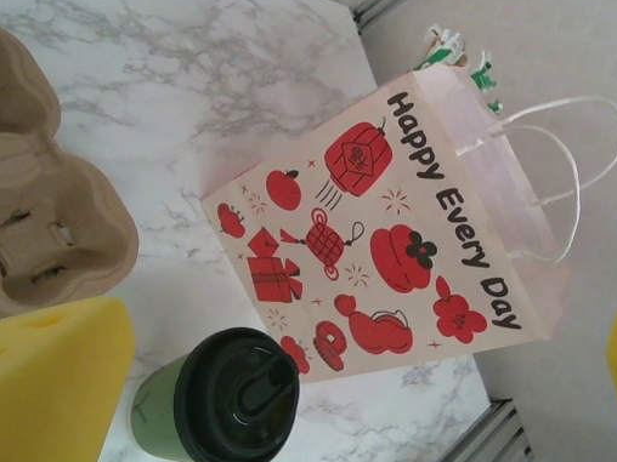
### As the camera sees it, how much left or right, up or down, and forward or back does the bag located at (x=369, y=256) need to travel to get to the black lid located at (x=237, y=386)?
left 84 millimeters, down 68 millimeters, back 86 millimeters

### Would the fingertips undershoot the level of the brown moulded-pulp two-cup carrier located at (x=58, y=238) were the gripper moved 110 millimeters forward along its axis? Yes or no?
yes

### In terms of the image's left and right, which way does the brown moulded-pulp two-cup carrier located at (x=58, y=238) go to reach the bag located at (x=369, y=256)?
right

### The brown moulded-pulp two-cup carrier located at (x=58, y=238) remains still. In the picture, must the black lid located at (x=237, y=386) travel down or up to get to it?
up

